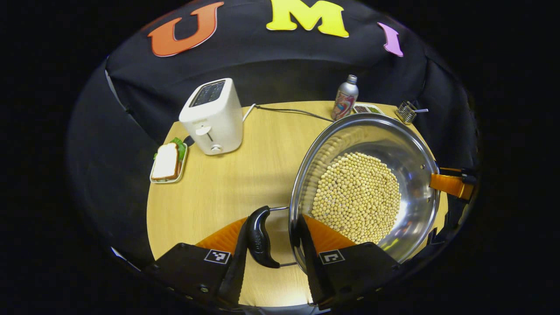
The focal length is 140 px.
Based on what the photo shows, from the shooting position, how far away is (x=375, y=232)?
0.483ft

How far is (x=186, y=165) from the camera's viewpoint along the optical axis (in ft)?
1.17

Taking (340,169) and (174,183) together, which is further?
(174,183)

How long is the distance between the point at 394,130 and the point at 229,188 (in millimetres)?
362

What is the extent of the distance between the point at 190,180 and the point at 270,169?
0.23m

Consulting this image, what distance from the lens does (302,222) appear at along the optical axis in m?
0.12

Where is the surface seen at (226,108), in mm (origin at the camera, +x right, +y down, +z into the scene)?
(-114, -127, 275)

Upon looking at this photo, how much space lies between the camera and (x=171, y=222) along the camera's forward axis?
25.8cm

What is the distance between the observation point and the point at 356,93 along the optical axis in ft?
1.07

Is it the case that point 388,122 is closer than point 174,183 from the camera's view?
Yes

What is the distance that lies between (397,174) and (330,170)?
0.14 m

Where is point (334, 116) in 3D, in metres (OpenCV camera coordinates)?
(0.194, -0.169, 0.430)

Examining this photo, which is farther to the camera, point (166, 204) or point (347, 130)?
point (166, 204)

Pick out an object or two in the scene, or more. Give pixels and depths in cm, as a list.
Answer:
- pot handle (259, 236): 10.6 cm

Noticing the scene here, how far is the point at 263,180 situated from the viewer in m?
0.33

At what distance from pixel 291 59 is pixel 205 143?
44.6 cm

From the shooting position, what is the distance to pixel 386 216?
15.7cm

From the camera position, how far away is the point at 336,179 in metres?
0.19
